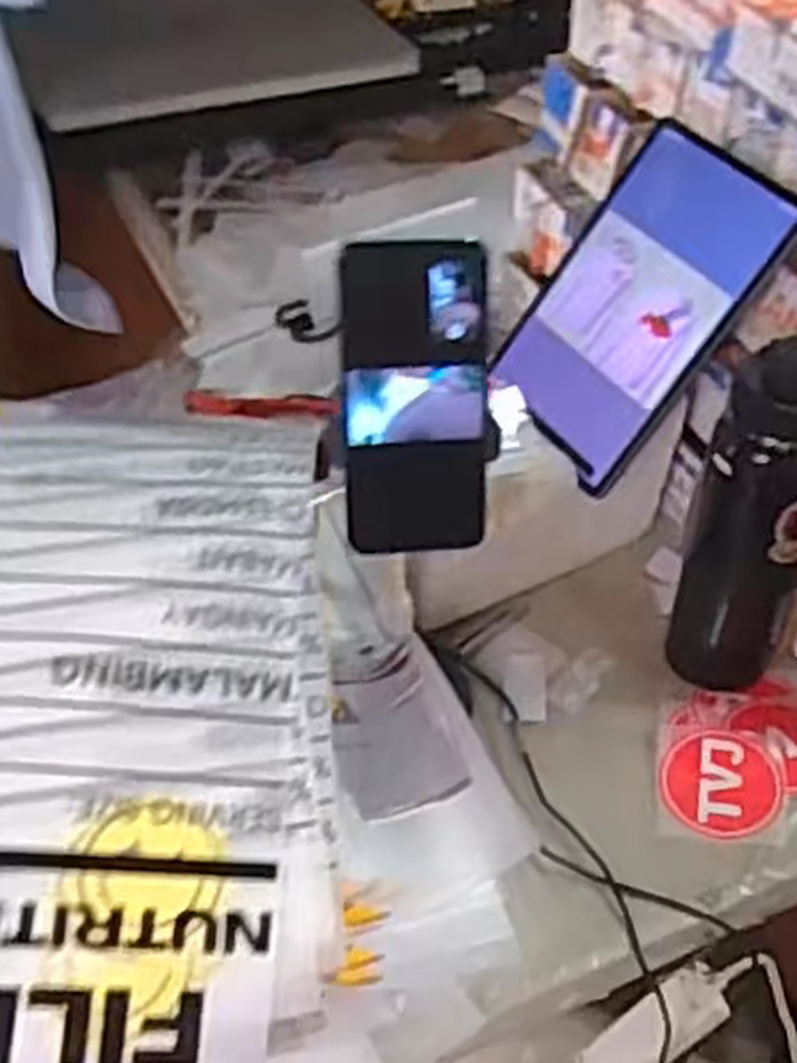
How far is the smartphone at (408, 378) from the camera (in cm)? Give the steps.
Edges: (409, 241), (419, 552)
Physical size parallel to the image plane ≈ 16.1 cm
Size in pixels = √((419 - 409)² + (552 - 241)²) = 311 px
Focal length ≈ 1170 px
Distance from the camera = focal length × physical size / size in pixels = 1170 × 16.1 / 311 = 60.6 cm
